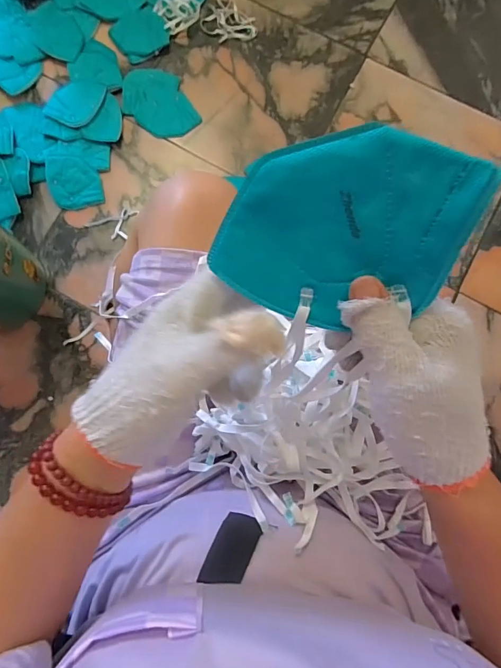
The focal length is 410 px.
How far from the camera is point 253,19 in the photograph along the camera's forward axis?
2.909 ft

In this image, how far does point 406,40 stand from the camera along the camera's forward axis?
0.915 m

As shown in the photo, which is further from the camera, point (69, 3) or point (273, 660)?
point (69, 3)

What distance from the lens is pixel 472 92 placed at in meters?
0.909

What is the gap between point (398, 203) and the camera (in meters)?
0.195

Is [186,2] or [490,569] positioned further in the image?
[186,2]

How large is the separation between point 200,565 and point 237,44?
3.287ft

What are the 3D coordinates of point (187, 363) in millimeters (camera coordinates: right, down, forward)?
(-32, 14, 208)

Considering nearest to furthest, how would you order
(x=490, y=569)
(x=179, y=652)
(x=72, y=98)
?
(x=179, y=652)
(x=490, y=569)
(x=72, y=98)

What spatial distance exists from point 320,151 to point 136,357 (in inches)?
5.54

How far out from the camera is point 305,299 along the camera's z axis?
0.769ft

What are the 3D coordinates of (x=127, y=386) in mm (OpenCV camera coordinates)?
(-66, 28, 217)

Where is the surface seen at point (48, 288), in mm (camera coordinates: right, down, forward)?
(-414, -94, 810)

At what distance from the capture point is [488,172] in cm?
17.7

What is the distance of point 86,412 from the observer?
0.227 metres

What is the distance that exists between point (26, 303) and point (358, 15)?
0.975 meters

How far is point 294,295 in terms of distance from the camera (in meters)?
0.234

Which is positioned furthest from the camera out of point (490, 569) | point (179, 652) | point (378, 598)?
point (378, 598)

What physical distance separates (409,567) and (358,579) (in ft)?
0.256

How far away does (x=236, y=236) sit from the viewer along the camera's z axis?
0.225 m

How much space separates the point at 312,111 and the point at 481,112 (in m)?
0.360

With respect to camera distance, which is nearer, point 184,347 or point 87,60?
point 184,347

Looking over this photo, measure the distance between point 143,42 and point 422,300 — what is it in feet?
3.165
